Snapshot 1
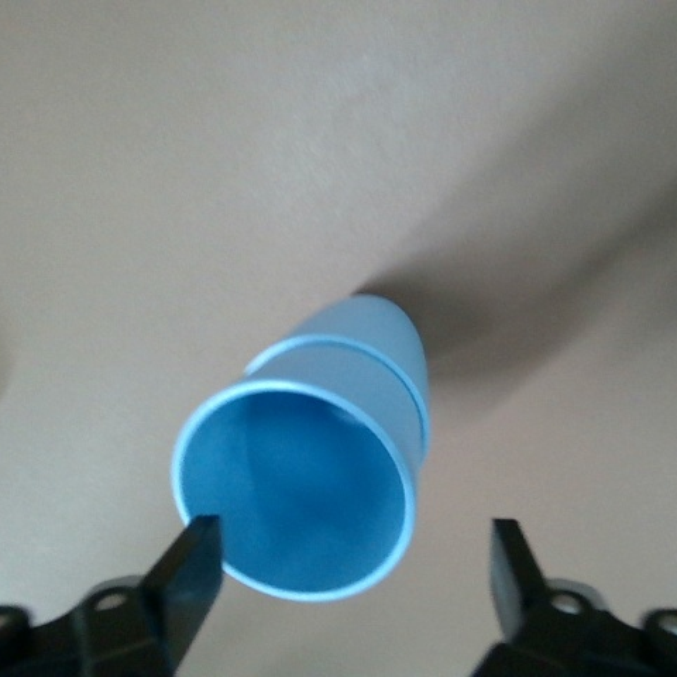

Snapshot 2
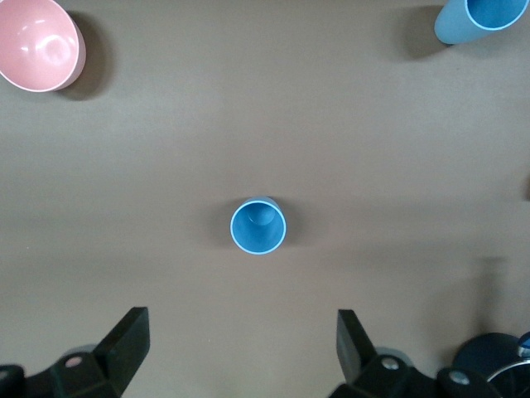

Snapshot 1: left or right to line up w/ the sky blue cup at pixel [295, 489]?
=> left
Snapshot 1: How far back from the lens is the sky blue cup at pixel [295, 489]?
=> 21.1 cm
